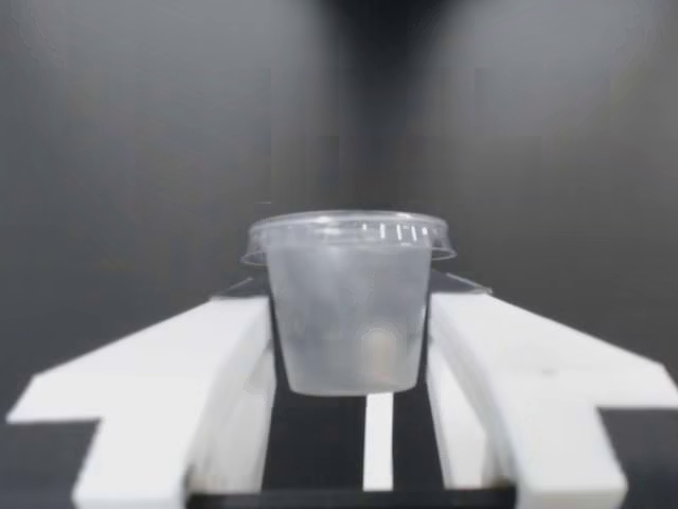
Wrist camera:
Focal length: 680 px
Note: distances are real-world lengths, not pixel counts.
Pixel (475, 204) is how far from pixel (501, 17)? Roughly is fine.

roughly 13 cm

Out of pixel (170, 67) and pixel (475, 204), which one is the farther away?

pixel (170, 67)

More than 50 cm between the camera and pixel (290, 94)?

no

